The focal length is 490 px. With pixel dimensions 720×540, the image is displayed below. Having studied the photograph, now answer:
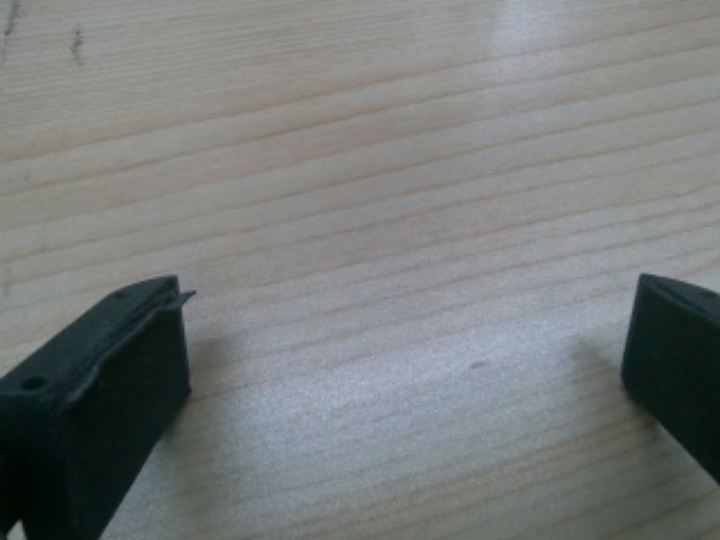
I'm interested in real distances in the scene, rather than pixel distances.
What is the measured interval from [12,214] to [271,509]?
0.095 metres

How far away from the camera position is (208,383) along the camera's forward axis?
102mm

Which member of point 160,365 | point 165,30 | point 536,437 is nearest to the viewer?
point 160,365

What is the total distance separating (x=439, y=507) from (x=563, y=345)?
4.3cm

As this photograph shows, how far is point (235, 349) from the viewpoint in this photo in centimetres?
10.5

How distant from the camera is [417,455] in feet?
0.315

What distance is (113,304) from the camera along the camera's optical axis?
74 mm

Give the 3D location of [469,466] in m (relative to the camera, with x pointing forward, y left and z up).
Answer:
(0.095, -0.021, -0.038)

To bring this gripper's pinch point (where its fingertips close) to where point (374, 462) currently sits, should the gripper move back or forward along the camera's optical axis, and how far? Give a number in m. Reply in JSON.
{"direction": "back", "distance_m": 0.018}

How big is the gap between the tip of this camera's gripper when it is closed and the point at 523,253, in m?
0.033

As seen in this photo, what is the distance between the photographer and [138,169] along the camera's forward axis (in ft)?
0.412

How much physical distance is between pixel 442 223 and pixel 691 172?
67 mm

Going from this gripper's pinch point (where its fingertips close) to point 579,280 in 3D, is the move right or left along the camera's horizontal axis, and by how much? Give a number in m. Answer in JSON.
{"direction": "right", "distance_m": 0.042}

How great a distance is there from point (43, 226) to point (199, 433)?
66mm

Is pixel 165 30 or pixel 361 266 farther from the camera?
pixel 165 30

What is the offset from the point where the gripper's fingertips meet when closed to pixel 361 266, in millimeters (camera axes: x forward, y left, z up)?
(0, 8, 8)

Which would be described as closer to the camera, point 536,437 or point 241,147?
point 536,437

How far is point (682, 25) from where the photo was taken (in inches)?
5.90

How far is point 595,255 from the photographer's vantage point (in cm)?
11.5

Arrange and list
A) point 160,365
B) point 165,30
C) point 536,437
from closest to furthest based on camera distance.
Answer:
point 160,365 < point 536,437 < point 165,30

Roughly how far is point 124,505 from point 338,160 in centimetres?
9.0

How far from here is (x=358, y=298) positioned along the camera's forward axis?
0.362 ft

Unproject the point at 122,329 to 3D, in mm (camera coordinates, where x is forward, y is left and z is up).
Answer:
(69, 34, -8)

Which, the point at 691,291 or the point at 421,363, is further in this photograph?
the point at 421,363

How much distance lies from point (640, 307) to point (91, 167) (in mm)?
130

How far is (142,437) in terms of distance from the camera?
2.88 inches

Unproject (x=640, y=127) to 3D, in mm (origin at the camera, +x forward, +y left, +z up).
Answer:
(132, -75, 39)
